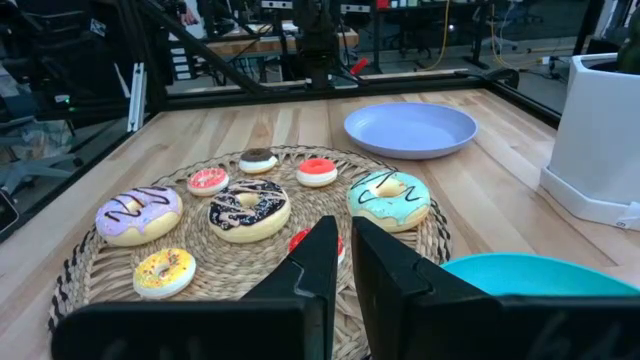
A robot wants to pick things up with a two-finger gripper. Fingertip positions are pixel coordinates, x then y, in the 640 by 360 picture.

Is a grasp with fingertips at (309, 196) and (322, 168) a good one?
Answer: Yes

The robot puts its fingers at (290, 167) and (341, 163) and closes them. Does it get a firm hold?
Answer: No

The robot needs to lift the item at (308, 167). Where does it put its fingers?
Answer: [[289, 184], [344, 179]]

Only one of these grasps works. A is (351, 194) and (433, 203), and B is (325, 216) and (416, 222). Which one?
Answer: A

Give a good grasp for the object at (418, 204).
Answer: [[343, 208], [432, 214]]

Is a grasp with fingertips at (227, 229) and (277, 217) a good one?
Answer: No

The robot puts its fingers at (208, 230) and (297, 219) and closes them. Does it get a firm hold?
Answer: Yes

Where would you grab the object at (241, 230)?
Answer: [[208, 233], [295, 213]]

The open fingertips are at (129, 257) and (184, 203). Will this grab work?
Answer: Yes

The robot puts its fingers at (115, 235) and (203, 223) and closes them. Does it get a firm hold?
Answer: No

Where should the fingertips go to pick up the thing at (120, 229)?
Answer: [[98, 244], [188, 209]]

